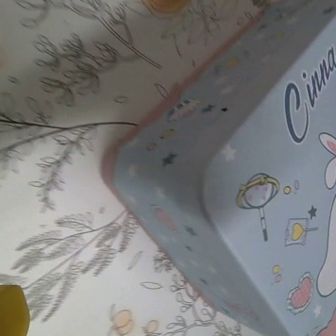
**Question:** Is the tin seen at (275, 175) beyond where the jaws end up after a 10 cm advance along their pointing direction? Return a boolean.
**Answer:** false

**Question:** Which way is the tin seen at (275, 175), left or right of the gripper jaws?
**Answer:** Confirmed: right.

